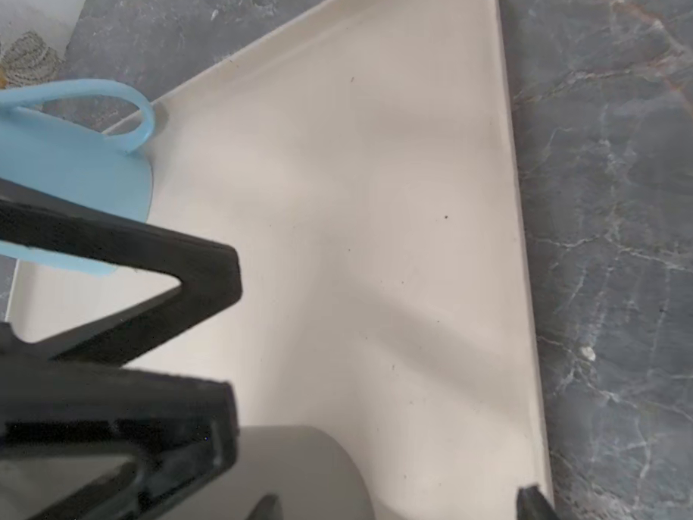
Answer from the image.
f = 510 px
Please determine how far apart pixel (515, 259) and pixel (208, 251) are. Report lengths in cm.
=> Approximately 9.8 cm
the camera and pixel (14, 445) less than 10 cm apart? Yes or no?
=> Yes
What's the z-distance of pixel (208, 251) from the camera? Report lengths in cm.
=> Approximately 13.6 cm
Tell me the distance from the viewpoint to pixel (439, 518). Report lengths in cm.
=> Approximately 17.0 cm
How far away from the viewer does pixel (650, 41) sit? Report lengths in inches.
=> Approximately 6.2 in
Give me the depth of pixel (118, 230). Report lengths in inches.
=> Approximately 5.1 in
